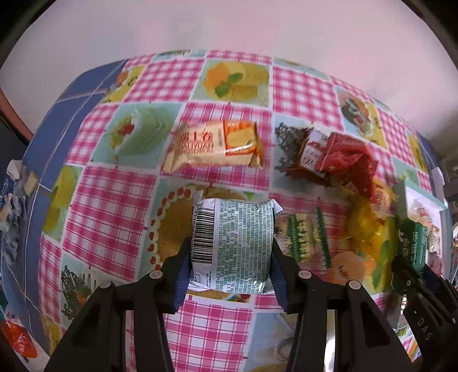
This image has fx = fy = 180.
Input: Locate the pale green snack pack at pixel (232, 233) in 3D relative to the camera. Output x, y, z in inches, where the axes are x right, y down, z forward.
Output: 0.1, 0.9, 4.0
Input: From the gripper camera's point of view, where exactly is the yellow snack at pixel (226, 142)? Please answer with x, y, z in inches using the axes x right, y down, z forward.
Output: -0.1, -2.0, 6.4
